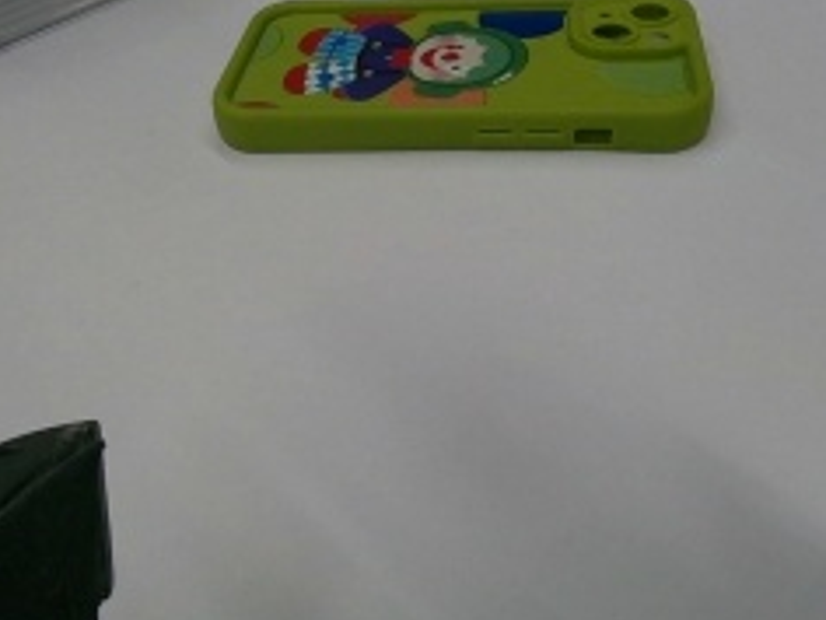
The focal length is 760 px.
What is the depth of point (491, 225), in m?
0.209
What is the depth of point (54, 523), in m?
0.077
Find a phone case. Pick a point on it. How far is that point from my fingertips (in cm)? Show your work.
Where the fingertips would meet: at (462, 433), depth: about 11.2 cm
Phone case: at (502, 71), depth: about 23.7 cm
Forward = object depth - fingertip depth = 23.7 - 11.2 = 12.5 cm
Right of the fingertips: about 2.2 cm
Down from the fingertips: about -10.5 cm
Straight-line distance = sqrt(forward^2 + right^2 + down^2) = sqrt(12.5^2 + 2.2^2 + (-10.5)^2) = 16.5 cm
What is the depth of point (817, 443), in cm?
15.6
